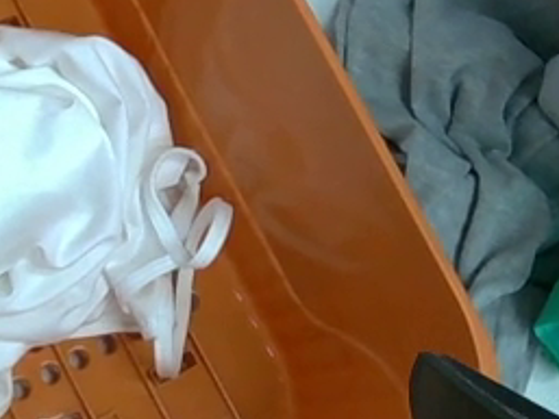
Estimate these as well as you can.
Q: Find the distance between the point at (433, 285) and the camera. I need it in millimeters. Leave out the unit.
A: 320
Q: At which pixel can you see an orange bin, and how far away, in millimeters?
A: (329, 205), 356 mm
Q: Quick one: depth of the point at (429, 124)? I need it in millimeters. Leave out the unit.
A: 515
